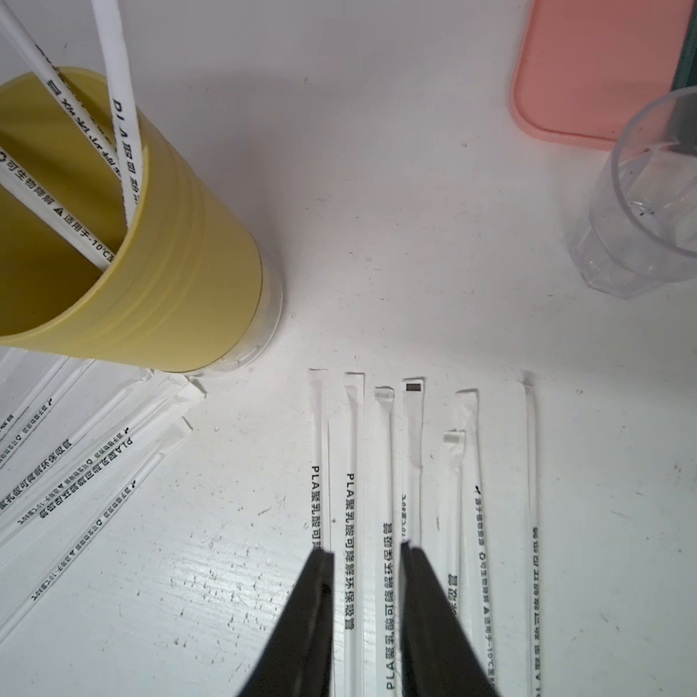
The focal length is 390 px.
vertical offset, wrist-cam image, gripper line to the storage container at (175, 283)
The up/down move of the end effector in its own frame that lines it up with the storage container at (175, 283) is 3.2 cm up.

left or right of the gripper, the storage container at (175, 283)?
Aligning the TCP with the storage container at (175, 283) requires a shift to the left.

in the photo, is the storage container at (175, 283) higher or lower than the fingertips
The storage container at (175, 283) is higher in the photo.

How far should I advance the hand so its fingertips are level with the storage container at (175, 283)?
The approach depth from the fingertips to the storage container at (175, 283) is about 10.6 cm.

